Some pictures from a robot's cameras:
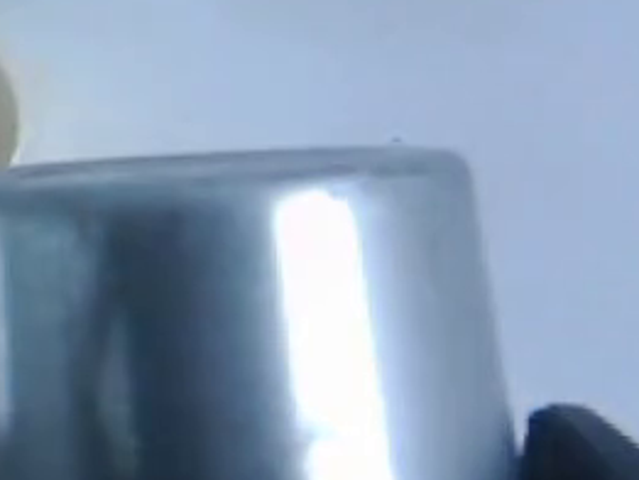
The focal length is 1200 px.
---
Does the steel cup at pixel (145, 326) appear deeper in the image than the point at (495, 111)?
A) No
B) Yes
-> A
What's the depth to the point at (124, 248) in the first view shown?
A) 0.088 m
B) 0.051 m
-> A
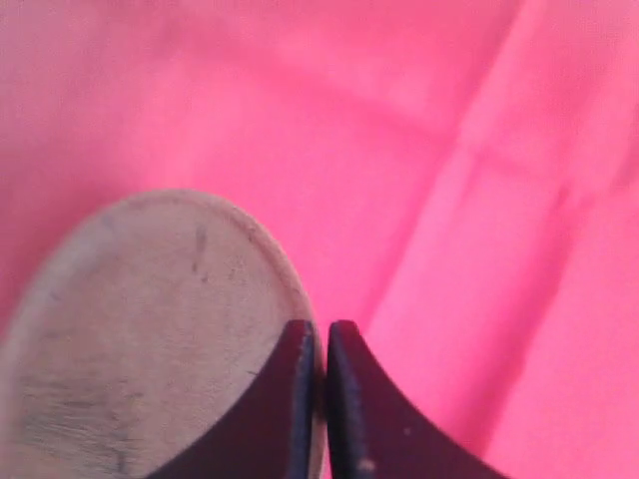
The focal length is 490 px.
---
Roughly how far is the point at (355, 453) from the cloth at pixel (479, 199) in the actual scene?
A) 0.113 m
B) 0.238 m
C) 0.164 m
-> C
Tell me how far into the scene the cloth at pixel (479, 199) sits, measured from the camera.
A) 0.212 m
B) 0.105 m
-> A
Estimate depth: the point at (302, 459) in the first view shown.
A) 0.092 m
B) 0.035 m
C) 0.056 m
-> A
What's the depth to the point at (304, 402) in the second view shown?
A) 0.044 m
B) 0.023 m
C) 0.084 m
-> C
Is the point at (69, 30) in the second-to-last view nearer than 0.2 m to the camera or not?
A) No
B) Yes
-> A
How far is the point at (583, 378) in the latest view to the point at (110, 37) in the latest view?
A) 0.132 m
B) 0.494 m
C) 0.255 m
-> C
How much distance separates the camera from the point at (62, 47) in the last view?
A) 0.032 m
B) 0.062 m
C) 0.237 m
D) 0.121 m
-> C
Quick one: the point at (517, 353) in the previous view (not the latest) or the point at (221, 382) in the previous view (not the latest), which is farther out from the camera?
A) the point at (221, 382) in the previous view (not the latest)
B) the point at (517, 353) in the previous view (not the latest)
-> B
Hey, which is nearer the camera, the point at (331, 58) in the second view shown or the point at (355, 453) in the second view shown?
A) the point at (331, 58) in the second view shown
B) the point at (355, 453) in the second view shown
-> B
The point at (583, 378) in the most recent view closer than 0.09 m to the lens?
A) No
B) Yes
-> A
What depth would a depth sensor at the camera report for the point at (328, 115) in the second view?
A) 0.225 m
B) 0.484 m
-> A
